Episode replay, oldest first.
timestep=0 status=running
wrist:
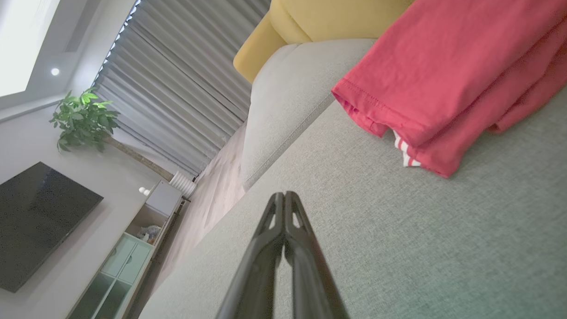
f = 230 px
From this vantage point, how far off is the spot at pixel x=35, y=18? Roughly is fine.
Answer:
Depth: 2.2m.
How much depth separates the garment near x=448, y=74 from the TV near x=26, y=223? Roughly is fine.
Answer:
That's about 1.6m.
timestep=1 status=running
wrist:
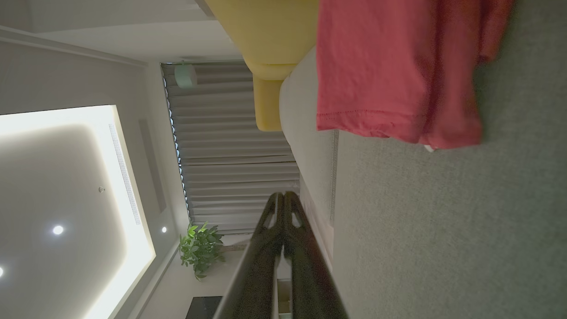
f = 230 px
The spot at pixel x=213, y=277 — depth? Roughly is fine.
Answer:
Roughly 3.1m from the viewpoint.
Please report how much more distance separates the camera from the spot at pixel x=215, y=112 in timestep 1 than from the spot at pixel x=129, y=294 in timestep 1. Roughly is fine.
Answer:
Close to 1.0m.
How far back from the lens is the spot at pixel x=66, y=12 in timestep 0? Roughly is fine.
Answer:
2.5m, roughly.
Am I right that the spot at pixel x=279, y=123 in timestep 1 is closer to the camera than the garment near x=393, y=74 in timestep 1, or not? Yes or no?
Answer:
no
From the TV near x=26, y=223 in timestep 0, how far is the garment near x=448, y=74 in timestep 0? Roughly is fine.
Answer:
About 2.8m.
